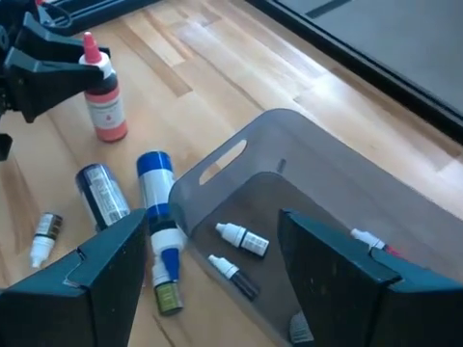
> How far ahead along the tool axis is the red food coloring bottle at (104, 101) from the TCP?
about 21.1 cm
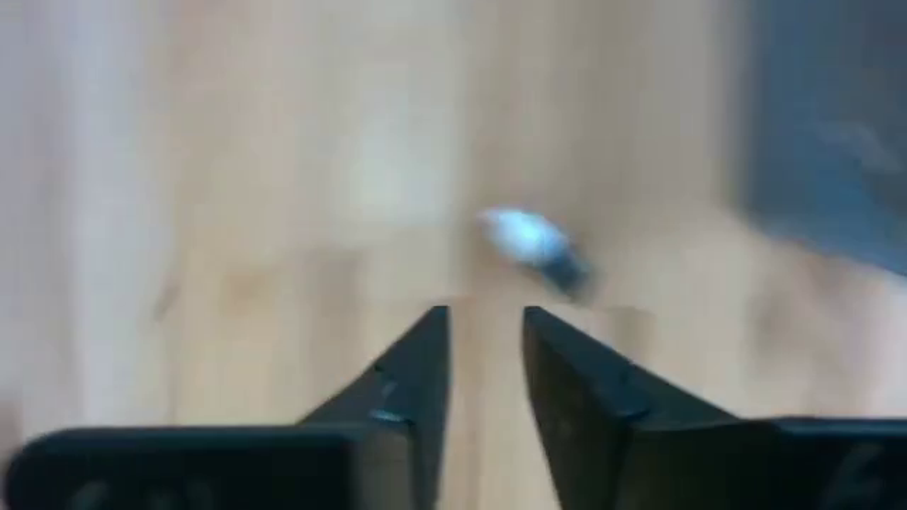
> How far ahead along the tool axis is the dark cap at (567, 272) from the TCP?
about 9.4 cm
